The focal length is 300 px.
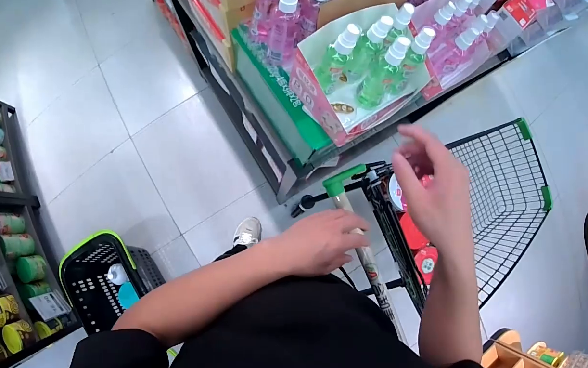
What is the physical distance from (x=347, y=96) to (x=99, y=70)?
1.611 m

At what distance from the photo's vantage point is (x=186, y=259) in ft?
4.351

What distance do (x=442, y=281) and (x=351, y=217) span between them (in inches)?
6.65

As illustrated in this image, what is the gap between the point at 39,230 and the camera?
1.146 m

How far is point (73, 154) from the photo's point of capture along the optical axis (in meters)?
1.329

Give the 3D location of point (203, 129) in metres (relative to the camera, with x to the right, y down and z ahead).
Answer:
(-0.446, -0.275, 1.410)

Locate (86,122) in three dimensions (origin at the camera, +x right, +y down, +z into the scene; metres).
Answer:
(-1.179, -0.381, 1.372)

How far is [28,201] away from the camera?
1157 millimetres

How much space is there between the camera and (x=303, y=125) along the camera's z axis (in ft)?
1.475

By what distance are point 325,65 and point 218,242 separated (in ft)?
3.687

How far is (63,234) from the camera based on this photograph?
1.257 m

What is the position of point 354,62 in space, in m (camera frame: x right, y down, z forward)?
(0.094, -0.185, 0.418)

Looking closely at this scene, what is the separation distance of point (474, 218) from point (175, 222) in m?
1.333

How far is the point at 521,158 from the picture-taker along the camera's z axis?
2.779ft

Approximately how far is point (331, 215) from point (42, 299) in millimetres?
1455

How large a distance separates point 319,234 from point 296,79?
224 millimetres

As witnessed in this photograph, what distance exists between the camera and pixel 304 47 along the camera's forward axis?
362 millimetres

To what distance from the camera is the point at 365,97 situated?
441 mm
